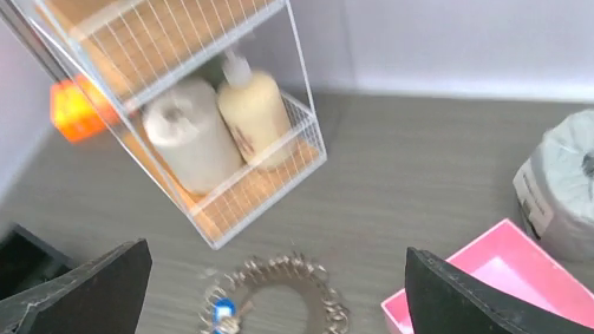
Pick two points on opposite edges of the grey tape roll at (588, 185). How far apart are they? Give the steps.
True span ≈ 14.3 cm
Edges: (585, 110), (585, 259)
Apparent span = 259 − 110 = 149 px
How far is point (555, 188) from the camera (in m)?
0.404
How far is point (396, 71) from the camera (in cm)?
66.1
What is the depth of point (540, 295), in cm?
45.5
